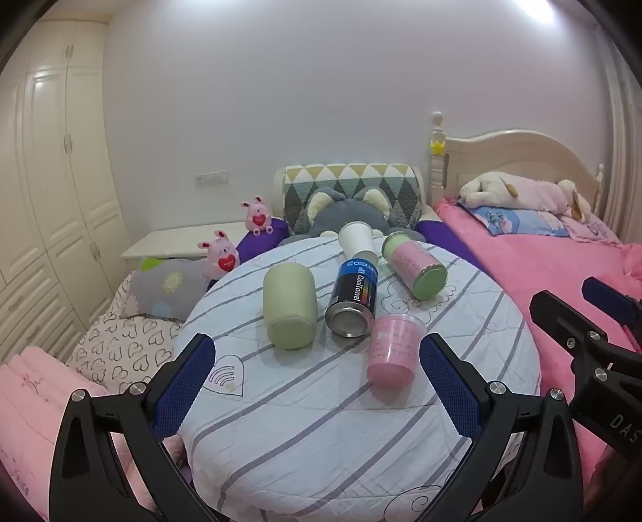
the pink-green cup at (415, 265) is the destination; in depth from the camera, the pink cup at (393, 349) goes farther
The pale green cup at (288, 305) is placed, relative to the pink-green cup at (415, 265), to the left in this shot.
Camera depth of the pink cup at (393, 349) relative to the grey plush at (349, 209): closer.
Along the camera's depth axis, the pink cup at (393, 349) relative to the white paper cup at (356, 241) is closer.
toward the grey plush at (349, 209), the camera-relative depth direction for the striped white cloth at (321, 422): farther
